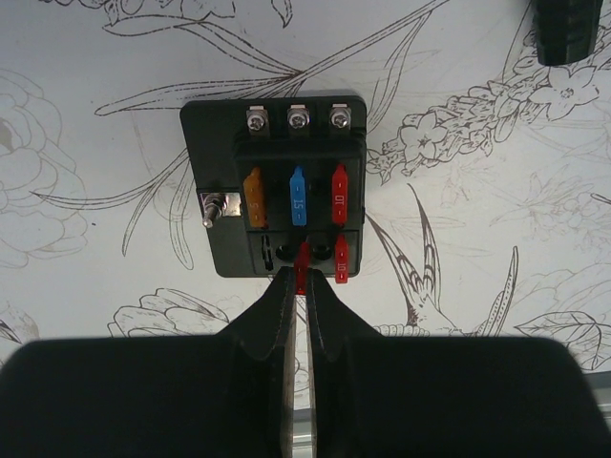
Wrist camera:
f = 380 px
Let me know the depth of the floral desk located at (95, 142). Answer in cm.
15.4 cm
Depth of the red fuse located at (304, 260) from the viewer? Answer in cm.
14.9 cm
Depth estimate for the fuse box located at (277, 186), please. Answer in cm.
13.6 cm
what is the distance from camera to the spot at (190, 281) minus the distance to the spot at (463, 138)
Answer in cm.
5.0 cm
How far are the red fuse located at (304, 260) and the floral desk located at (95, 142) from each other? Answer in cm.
9.9 cm
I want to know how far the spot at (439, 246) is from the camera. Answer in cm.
17.5 cm
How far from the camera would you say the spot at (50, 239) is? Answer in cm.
18.5 cm
